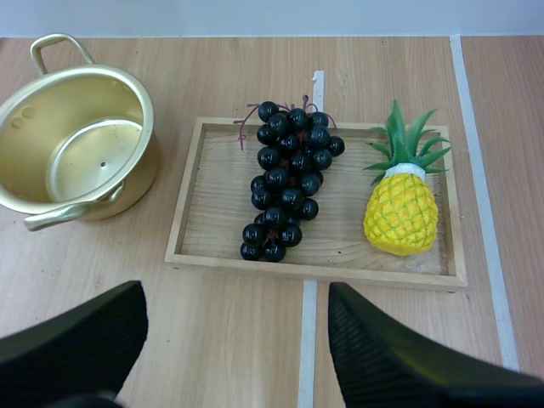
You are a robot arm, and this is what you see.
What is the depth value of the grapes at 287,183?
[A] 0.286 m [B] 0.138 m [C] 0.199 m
A

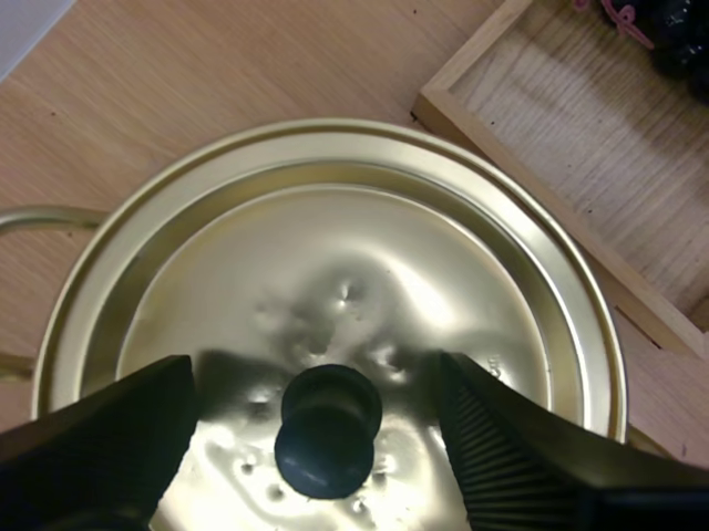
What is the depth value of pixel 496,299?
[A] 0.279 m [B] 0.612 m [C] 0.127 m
C

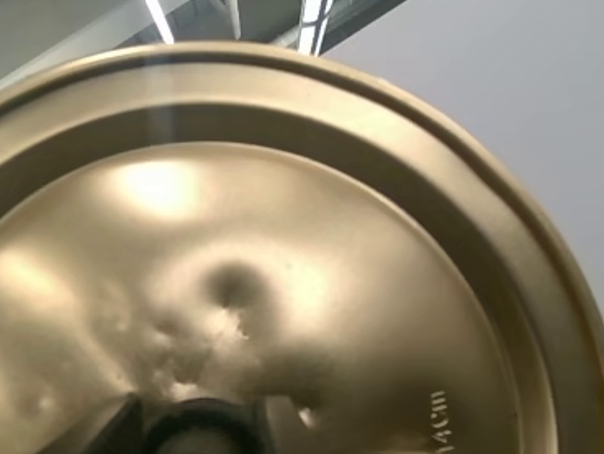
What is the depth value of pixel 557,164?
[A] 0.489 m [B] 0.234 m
A

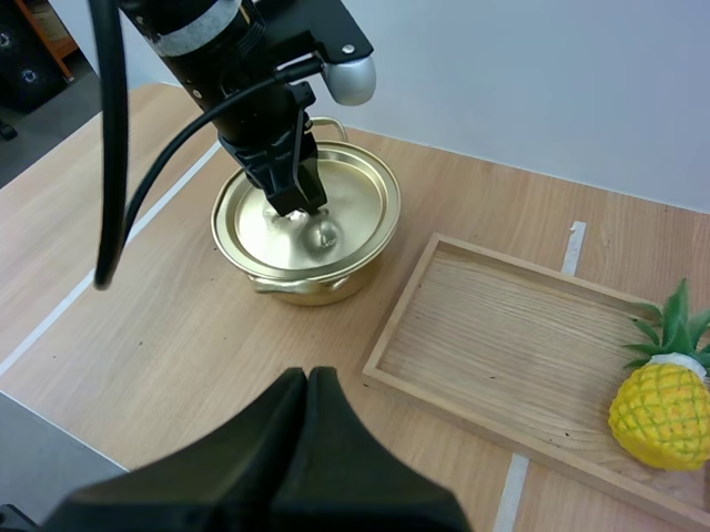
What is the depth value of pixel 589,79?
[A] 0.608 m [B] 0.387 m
B

